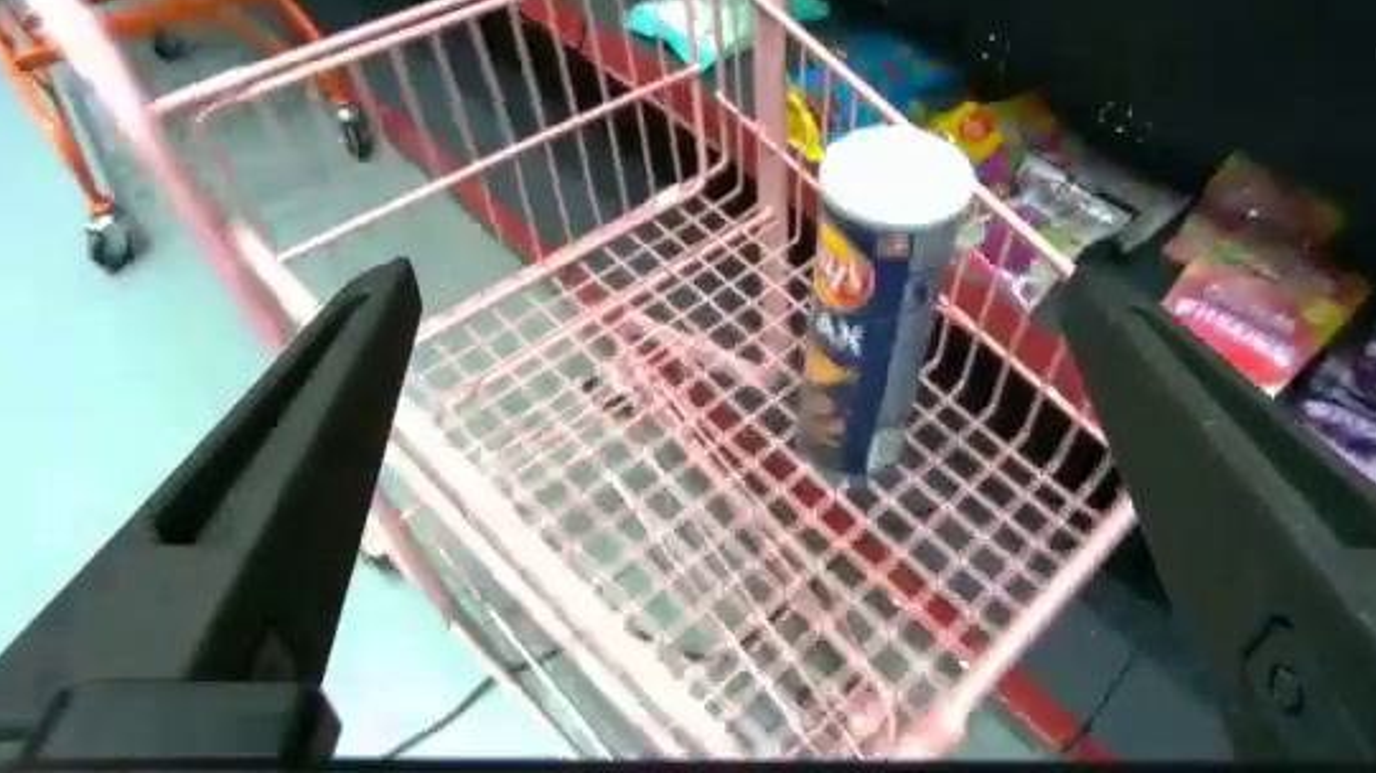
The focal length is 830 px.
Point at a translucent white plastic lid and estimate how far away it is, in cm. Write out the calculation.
Pixel: (896, 174)
Edge pixels: (820, 177), (975, 177)
Apparent size = 975 - 820 = 155 px
True size ≈ 6.6 cm
Distance from the camera = focal length * true size / apparent size = 830 * 6.6 / 155 = 35.3 cm
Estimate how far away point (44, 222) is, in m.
1.476
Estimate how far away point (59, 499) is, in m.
1.182
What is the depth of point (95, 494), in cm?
118.5
